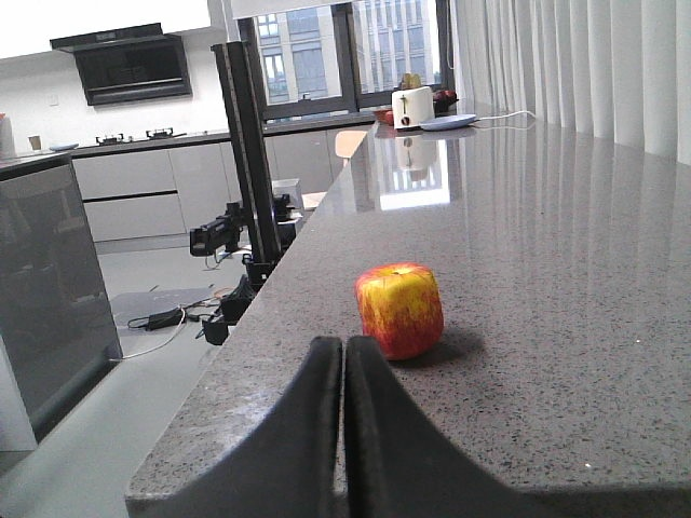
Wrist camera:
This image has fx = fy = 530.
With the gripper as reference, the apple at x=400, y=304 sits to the right.
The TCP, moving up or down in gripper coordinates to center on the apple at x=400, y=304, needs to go 10.5 cm down.
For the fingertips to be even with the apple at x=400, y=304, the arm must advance 23.1 cm.
